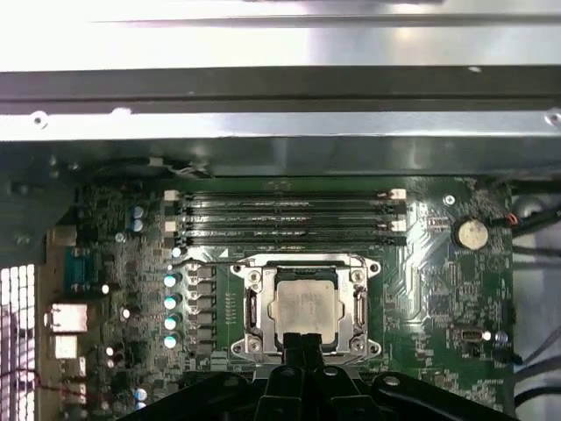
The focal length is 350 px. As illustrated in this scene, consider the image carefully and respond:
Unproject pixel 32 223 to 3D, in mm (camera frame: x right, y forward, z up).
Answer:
(-126, 177, -5)

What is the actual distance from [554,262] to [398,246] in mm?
121

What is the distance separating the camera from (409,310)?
0.24m

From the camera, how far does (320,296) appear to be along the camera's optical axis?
0.23 m

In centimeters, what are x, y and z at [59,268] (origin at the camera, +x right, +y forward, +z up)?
(-14.3, 22.4, -3.5)

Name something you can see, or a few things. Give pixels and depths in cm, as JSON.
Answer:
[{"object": "green motherboard", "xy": [438, 298], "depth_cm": 23.8}]

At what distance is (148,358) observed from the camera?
24.0 cm

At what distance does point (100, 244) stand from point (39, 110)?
168 millimetres

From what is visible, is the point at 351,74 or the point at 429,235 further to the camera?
the point at 429,235

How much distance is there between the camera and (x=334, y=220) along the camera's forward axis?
0.782 ft

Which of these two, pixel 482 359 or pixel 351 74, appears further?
pixel 482 359

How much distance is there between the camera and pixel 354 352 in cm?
23.3

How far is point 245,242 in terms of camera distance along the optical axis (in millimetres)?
239

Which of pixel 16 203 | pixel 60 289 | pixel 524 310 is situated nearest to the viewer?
pixel 16 203

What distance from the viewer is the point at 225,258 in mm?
240

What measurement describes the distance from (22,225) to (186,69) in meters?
0.14

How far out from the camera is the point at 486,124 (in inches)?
3.59

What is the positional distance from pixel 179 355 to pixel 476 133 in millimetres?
226
